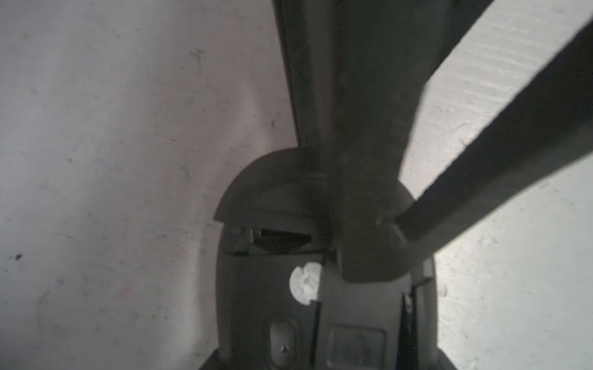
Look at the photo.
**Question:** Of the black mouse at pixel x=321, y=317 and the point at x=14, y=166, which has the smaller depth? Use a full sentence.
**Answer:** The black mouse at pixel x=321, y=317 and the point at x=14, y=166 differ in depth, and the closer of them is the black mouse at pixel x=321, y=317.

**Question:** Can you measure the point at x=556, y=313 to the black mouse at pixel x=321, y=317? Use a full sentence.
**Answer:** distance from the point at x=556, y=313 to the black mouse at pixel x=321, y=317 is roughly 8.8 cm

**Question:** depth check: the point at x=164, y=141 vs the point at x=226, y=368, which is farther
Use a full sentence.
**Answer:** In terms of distance to the camera, between the point at x=164, y=141 and the point at x=226, y=368 the larger belongs to the point at x=164, y=141.

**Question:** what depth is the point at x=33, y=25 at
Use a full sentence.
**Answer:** The camera is separated from the point at x=33, y=25 by 10.7 cm.

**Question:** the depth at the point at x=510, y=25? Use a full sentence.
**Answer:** In this image, the depth of the point at x=510, y=25 is roughly 11.2 cm.

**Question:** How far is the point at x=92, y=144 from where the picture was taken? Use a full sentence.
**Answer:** The camera sees the point at x=92, y=144 at a depth of 10.4 cm.

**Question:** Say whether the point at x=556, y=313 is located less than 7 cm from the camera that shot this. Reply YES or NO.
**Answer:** NO

